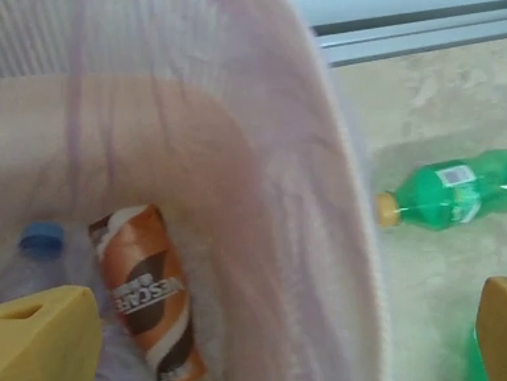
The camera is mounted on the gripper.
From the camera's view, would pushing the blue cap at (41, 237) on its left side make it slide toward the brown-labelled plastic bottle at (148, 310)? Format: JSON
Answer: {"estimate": "yes"}
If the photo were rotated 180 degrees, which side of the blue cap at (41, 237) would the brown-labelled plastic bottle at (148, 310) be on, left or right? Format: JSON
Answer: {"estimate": "left"}
